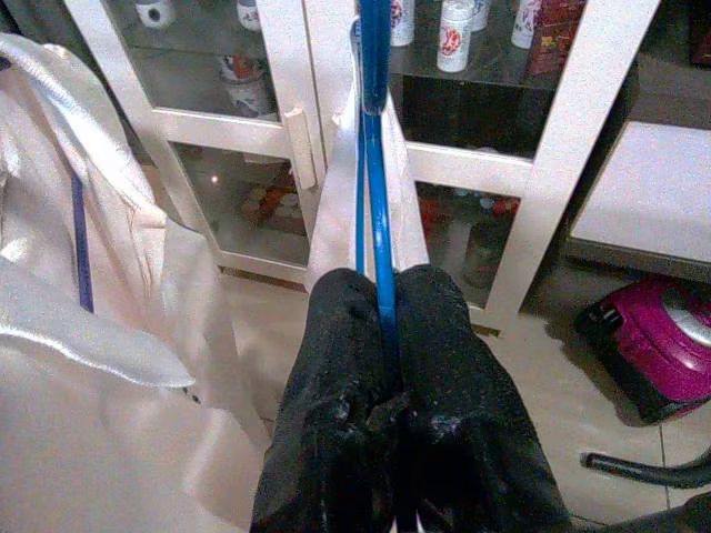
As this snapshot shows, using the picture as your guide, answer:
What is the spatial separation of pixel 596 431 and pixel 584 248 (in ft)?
1.413

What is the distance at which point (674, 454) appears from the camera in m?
0.868

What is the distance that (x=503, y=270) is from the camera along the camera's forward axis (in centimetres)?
80.6

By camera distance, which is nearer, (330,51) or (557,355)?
(330,51)

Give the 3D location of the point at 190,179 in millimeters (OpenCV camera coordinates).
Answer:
(-337, -165, 909)

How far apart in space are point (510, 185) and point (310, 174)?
0.328 meters

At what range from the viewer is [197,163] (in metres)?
0.914

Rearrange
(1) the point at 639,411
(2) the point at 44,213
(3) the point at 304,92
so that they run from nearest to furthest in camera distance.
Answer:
1. (2) the point at 44,213
2. (3) the point at 304,92
3. (1) the point at 639,411

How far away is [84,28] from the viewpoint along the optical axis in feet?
2.227

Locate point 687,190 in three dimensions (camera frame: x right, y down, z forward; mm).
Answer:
(410, -87, 556)

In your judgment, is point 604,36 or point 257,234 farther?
point 257,234

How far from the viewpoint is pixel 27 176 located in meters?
0.235

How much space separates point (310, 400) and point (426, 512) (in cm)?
2.4

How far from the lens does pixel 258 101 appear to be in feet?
2.425

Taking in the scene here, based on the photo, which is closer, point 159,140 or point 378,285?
point 378,285

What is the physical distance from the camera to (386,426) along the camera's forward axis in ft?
0.199

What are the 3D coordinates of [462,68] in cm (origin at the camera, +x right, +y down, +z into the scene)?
(14.3, -26.0, 60.5)

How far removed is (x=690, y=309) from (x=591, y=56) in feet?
2.074

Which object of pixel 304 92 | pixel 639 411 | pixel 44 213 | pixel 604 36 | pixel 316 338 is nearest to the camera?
pixel 316 338

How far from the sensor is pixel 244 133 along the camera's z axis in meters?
0.765

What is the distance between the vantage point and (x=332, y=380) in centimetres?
6.2

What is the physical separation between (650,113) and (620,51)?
102mm

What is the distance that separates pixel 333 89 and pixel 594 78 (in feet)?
1.059
